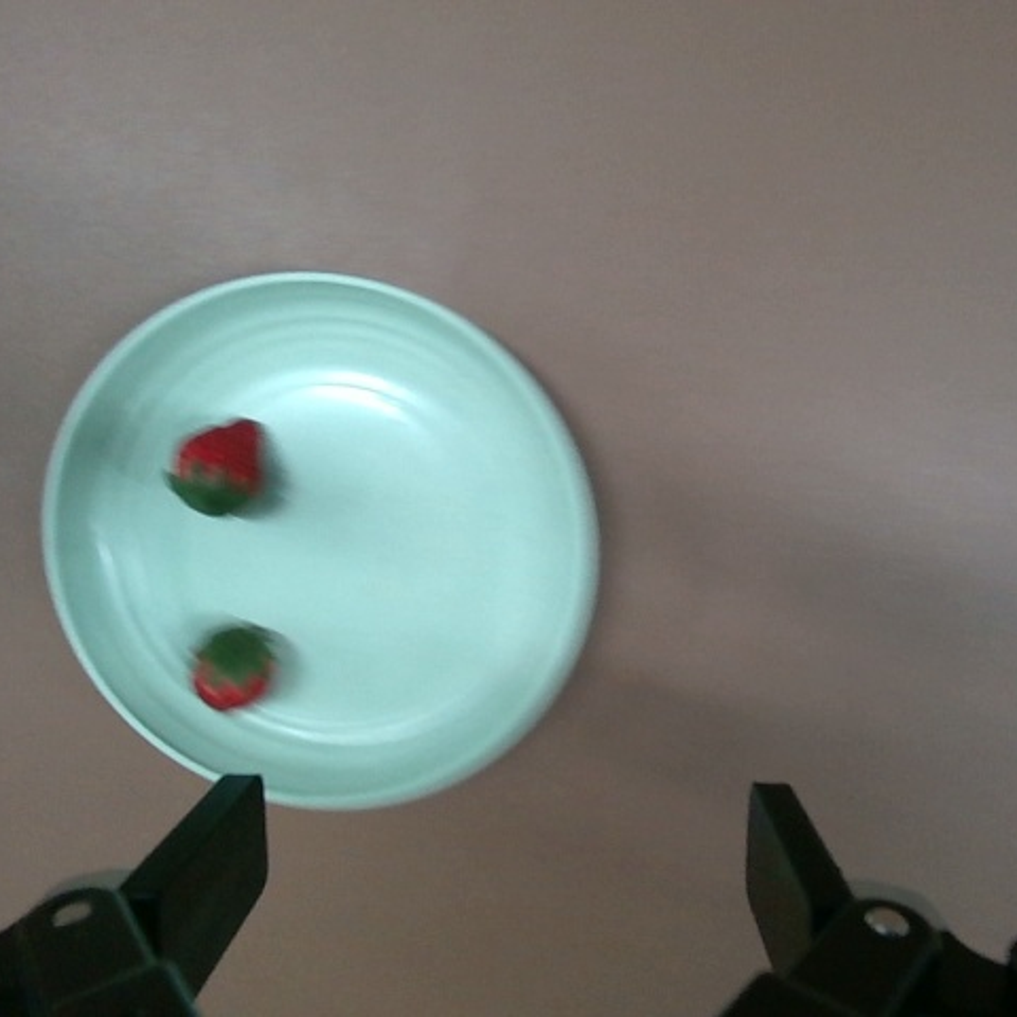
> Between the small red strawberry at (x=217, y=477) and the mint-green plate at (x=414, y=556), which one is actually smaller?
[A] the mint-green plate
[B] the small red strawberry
B
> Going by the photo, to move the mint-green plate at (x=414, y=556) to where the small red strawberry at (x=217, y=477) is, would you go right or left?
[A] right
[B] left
B
